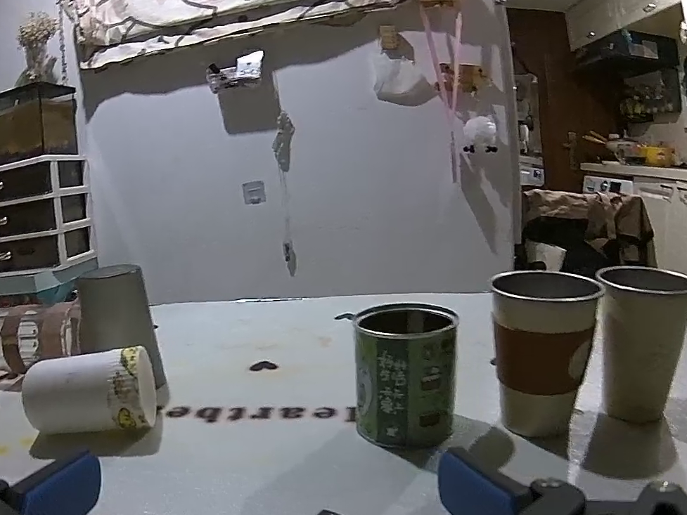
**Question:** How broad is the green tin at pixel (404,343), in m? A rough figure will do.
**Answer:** 0.06m

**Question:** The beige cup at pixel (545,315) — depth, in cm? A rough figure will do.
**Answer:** 29cm

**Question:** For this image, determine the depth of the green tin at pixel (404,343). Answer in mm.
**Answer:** 314mm

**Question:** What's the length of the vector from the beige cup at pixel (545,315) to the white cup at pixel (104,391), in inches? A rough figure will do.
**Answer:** 12in

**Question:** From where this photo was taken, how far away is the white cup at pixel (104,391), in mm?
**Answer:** 362mm

